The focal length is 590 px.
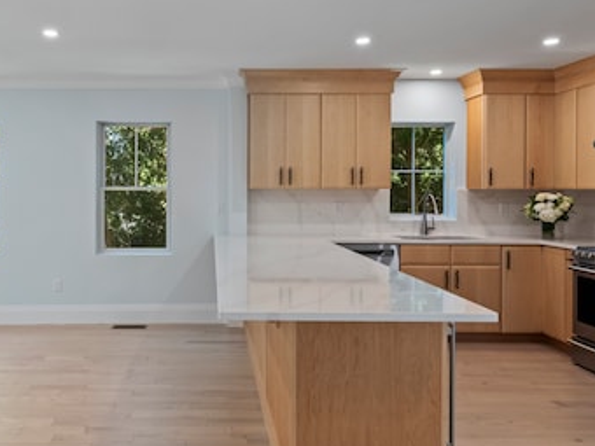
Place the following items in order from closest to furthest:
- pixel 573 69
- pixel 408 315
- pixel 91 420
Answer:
pixel 408 315, pixel 91 420, pixel 573 69

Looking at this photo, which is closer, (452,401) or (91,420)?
(452,401)

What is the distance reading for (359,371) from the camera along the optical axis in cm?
230

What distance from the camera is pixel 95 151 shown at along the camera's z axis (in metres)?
5.34

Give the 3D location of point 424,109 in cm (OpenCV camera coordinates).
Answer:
(117, -108, 576)

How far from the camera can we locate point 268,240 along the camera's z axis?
4.82 metres

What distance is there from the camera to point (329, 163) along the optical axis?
5.27m

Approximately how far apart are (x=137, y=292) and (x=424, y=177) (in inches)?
117

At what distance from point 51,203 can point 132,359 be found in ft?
6.32

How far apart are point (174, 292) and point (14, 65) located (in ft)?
8.26

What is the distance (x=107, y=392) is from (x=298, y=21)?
2.61 meters

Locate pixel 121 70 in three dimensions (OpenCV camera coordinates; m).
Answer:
(-1.57, -1.36, 5.00)

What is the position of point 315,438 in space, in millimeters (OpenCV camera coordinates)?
(59, 815, 2300)

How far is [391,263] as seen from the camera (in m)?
5.14

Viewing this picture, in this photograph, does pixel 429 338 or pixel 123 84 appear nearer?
pixel 429 338

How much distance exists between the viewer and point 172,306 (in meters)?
5.53

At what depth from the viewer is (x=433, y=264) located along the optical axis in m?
5.11

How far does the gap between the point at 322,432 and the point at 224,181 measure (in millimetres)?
3484

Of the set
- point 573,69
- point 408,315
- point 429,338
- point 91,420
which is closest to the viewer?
point 408,315

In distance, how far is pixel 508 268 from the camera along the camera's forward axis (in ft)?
17.1

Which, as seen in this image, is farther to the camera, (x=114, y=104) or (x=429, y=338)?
(x=114, y=104)

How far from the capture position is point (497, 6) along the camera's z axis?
355cm

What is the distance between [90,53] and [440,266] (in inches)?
131
